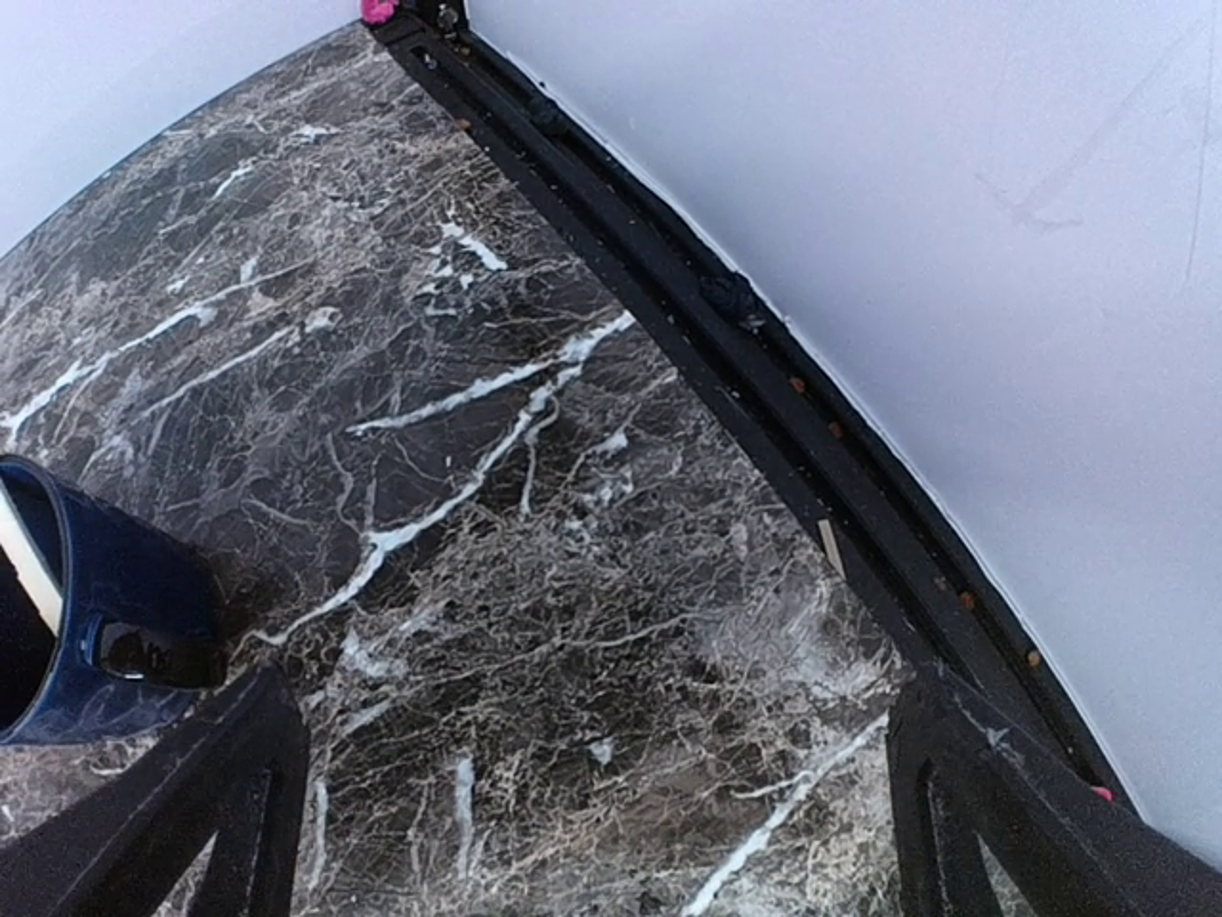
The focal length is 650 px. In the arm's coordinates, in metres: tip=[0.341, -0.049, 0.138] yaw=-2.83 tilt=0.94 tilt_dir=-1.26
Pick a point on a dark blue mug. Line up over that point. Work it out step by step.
Dark blue mug: at (138, 648)
Where the gripper would land: (602, 686)
Offset right in the image ≈ -0.121 m
Offset up in the image ≈ 0.000 m
Image right, in the arm's axes = (cos(yaw), sin(yaw)) = (cos(-2.83), sin(-2.83)) = (-0.952, -0.307)
Image up, in the arm's axes = (-sin(yaw), cos(yaw)) = (0.307, -0.952)
Move = offset right * image right + offset up * image up = -0.121 * (-0.952, -0.307) + 0.000 * (0.307, -0.952) = (0.115, 0.037) m
Goal = tip + move = (0.341, -0.049) + (0.115, 0.037) = (0.456, -0.012) m
Length of the move = sqrt(0.115^2 + 0.037^2) = 0.121 m
Lined up already (within 0.02 m)? 0.121 >= 0.02, so no
